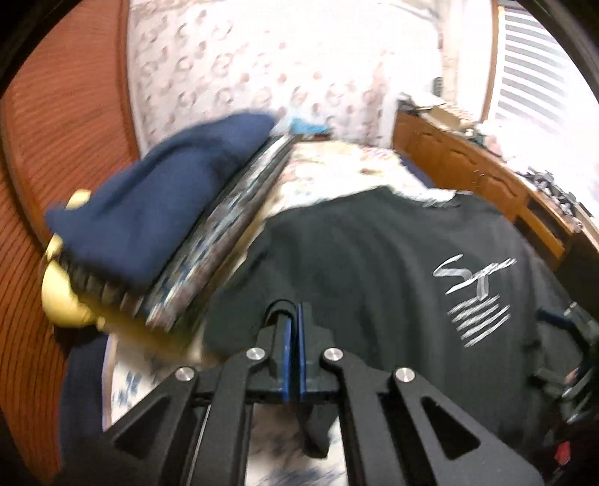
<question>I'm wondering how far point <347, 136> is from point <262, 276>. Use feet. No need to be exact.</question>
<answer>7</answer>
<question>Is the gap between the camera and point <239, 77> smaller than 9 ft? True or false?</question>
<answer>True.</answer>
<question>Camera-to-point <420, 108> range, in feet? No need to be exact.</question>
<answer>5</answer>
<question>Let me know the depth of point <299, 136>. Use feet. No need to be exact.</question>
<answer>6</answer>
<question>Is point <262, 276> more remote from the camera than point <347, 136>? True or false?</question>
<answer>False.</answer>
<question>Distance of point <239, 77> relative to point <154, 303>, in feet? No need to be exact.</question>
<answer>7</answer>
